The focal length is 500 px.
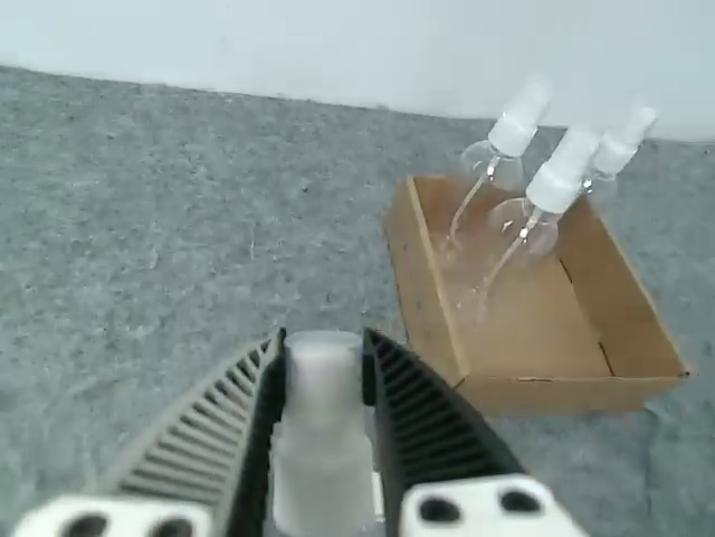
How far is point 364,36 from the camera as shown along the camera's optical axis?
0.47 m

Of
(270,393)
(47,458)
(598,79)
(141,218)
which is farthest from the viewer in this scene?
(598,79)

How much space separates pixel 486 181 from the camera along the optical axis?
0.34 meters

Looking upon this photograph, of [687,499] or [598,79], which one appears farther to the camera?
[598,79]

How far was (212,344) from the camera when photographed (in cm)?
30.7

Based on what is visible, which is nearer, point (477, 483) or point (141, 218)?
point (477, 483)

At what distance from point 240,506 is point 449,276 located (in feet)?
1.04

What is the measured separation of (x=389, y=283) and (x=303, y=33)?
24.6 centimetres

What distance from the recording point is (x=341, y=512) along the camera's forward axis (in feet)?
0.46

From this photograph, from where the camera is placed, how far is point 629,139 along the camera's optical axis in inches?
12.60

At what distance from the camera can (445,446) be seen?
0.287 feet

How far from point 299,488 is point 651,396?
0.28 meters

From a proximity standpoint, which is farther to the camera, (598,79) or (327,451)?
(598,79)

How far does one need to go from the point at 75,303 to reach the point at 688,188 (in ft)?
1.97

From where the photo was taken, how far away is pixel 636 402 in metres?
0.33

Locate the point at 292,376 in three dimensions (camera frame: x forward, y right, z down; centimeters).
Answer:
(12.6, -1.6, 2.6)

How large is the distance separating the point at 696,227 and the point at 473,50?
11.23 inches

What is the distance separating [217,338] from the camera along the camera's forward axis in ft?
1.01

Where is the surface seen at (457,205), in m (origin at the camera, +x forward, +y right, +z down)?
(0.379, 0.077, -0.050)

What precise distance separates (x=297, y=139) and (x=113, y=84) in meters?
0.17

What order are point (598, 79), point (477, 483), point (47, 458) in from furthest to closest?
point (598, 79) > point (47, 458) > point (477, 483)

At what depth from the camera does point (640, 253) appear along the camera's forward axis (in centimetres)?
46.1

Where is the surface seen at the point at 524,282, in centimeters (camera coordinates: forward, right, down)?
(40.5, 13.6, 0.9)
